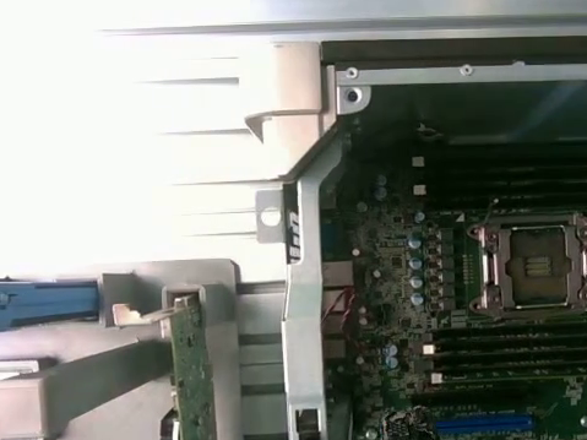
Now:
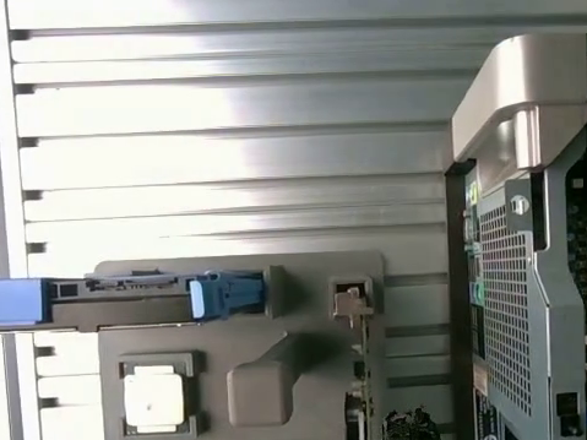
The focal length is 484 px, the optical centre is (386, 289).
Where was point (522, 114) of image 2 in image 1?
[265, 124]
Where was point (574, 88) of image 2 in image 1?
[309, 98]
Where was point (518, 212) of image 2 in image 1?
[271, 223]
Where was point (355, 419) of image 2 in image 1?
[171, 429]
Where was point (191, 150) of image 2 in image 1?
[44, 157]
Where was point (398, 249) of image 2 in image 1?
[252, 256]
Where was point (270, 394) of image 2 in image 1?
[30, 406]
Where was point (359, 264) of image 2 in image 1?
[208, 272]
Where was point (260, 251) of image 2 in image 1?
[113, 259]
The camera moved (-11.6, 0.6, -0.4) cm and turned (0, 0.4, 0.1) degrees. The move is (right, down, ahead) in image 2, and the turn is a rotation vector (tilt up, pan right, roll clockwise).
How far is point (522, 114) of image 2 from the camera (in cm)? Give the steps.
Same point in image 1: (265, 124)
Lens distortion: small
With the camera's turn undone = (265, 124) rotated by (0, -0.4, -0.1) degrees = (261, 124)
Disparity in x = 261 - 522 = -261 px
Pixels from centre = 261 - 386 = -125 px
Depth = (focal length * move right - pixels from centre * move ahead) / disparity = (484 * (-11.6) - (-125) * (-0.4)) / (-261) = (-5614.4 - 50) / (-261) = -5664.4 / (-261) = 21.7 cm
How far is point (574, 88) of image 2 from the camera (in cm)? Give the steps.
Same point in image 1: (309, 98)
Lens distortion: small
With the camera's turn undone = (309, 98) rotated by (0, -0.4, -0.1) degrees = (305, 98)
Disparity in x = 305 - 574 = -269 px
Pixels from centre = 305 - 386 = -81 px
Depth = (focal length * move right - pixels from centre * move ahead) / disparity = (484 * (-11.6) - (-81) * (-0.4)) / (-269) = (-5614.4 - 32.4) / (-269) = -5646.8 / (-269) = 21.0 cm
